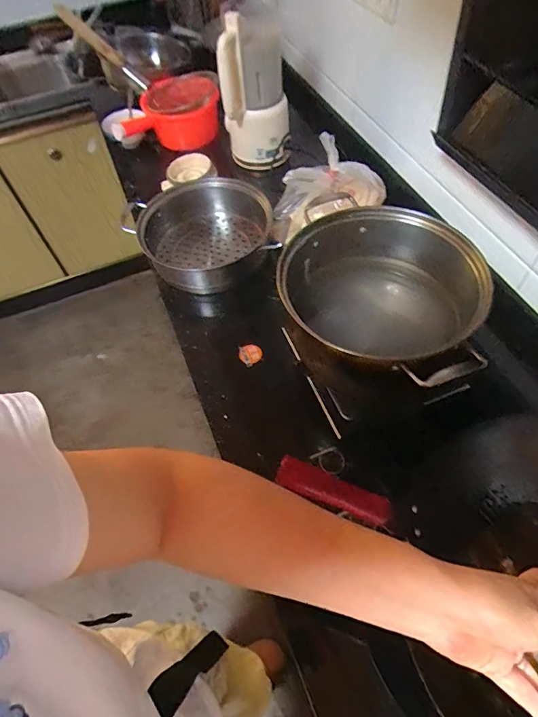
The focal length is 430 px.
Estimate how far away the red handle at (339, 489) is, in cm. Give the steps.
Edge pixels: (278, 468), (390, 518)
Physical span ≈ 13.5 cm
Span in the image = √((390 − 278)² + (518 − 468)²) = 123 px
Depth = focal length × physical span / span in the image = 430 × 13.5 / 123 = 47.2 cm
